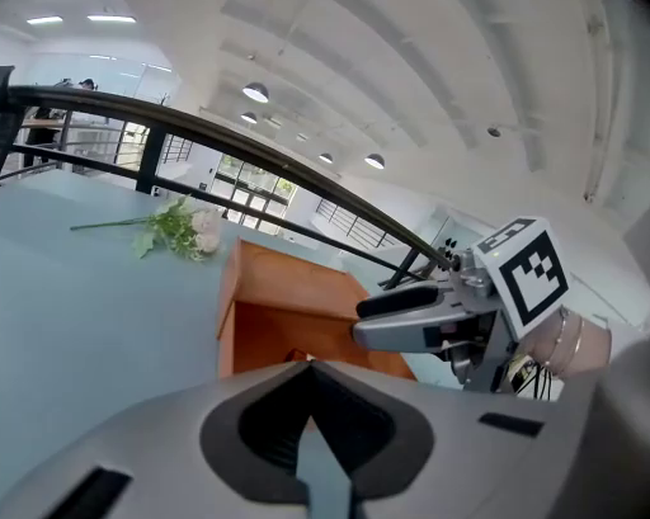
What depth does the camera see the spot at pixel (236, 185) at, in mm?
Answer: About 5931 millimeters from the camera.
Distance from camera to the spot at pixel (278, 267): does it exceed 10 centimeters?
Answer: yes
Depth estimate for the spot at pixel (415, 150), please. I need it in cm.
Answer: The spot at pixel (415, 150) sits about 488.4 centimeters away.
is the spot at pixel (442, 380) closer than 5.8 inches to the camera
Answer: no
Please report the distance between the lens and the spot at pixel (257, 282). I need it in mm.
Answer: 221 millimeters from the camera.
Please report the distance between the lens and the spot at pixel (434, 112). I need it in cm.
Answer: I'd say 322.0 centimeters.
